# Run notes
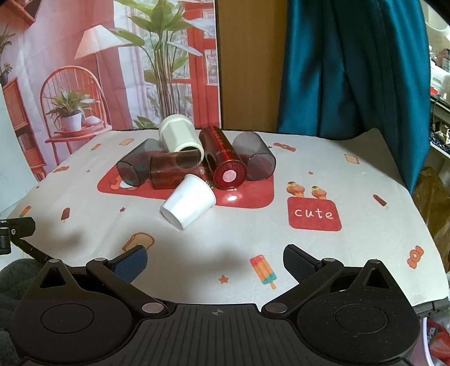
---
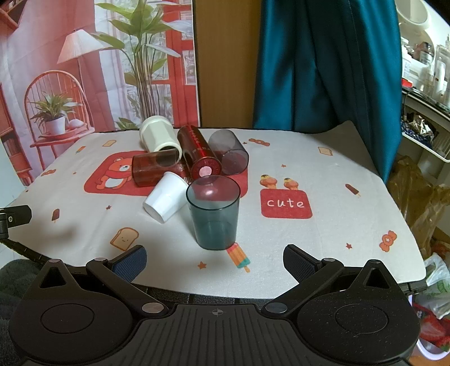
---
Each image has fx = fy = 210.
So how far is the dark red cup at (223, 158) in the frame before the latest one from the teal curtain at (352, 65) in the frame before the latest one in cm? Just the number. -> 38
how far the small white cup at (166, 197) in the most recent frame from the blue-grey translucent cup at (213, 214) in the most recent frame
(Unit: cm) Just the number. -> 11
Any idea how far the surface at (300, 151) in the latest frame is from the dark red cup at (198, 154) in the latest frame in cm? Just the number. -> 28
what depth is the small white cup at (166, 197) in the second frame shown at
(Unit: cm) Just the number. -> 32
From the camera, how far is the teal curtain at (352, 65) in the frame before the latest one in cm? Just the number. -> 34
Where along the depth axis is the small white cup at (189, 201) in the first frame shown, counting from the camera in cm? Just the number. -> 30
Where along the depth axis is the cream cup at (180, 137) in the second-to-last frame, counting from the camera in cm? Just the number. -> 41
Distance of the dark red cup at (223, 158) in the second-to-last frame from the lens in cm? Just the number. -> 36
